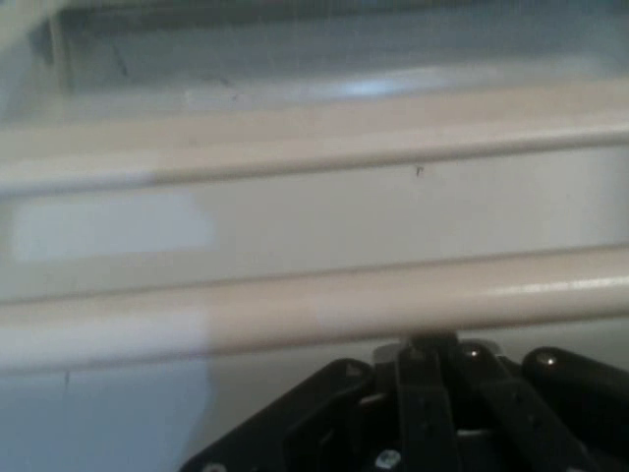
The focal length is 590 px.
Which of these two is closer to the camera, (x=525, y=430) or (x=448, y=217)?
(x=525, y=430)

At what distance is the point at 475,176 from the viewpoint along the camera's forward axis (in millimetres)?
321

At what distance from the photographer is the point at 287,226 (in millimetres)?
308

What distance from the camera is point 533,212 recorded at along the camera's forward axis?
31.0 cm

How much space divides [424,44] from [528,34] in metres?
0.07

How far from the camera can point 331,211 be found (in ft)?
1.02

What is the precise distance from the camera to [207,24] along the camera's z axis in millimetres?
371

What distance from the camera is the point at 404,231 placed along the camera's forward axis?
0.31 metres

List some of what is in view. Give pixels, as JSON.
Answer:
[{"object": "handle bar", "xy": [314, 310]}]

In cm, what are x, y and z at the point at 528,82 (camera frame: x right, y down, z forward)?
(12.5, -9.0, 35.3)

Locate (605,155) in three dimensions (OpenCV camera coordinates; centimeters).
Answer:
(15.8, -4.3, 32.5)

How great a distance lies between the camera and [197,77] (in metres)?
0.35

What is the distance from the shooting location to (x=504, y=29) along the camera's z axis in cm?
37.2

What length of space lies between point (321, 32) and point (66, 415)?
10.14 inches

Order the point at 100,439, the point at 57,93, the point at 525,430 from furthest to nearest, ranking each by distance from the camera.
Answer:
the point at 57,93 → the point at 100,439 → the point at 525,430

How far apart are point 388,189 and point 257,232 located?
0.241 feet

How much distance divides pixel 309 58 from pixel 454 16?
0.10m
